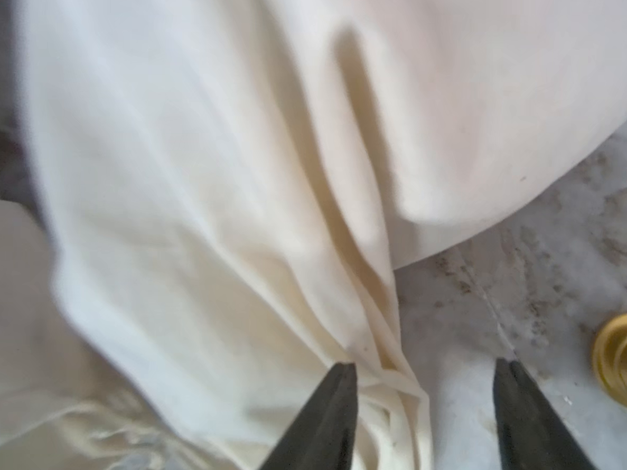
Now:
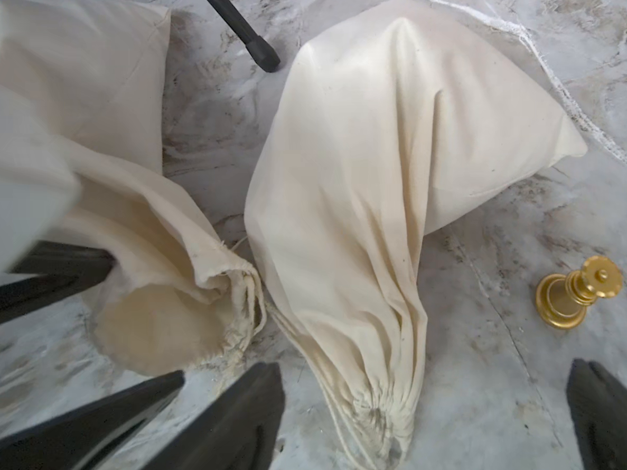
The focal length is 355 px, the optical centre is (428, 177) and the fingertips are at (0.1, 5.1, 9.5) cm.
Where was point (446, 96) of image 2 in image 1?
[372, 41]
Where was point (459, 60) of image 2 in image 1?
out of view
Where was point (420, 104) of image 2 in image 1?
[302, 66]
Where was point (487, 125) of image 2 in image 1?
[508, 86]
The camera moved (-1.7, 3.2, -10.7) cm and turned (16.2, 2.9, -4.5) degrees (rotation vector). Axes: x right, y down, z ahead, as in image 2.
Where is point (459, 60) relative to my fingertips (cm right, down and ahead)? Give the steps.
Match in image 1: out of view, so can't triangulate
Depth by eye ≈ 18.0 cm
Right of the camera ≈ 1.6 cm
Down from the camera ≈ -5.5 cm
Offset = (right, down, depth) - fingertips = (1.6, -5.5, 18.0) - (0.1, 5.1, 9.5) = (1.5, -10.6, 8.5) cm
Is that point where the fingertips would close? no
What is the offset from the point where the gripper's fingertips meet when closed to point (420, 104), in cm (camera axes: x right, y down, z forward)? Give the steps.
Match in image 1: (302, 66)
Lens distortion: small
Without the rotation = (302, 66) rotated by (-16.2, -2.9, 4.5) degrees = (293, 159)
Shift in x = 293 - 420 = -127 px
Pixels from centre = 293 - 428 = -135 px
Depth = (focal length * move right - pixels from centre * move ahead) / shift = (355 * (-1.7) - (-135) * (-10.7)) / (-127) = (-603.5 - 1444.5) / (-127) = -2048 / (-127) = 16.1 cm
Right of the camera ≈ -0.4 cm
Down from the camera ≈ -3.1 cm
Offset = (right, down, depth) - fingertips = (-0.4, -3.1, 16.1) - (0.1, 5.1, 9.5) = (-0.5, -8.2, 6.6) cm
Is that point where the fingertips would close? no
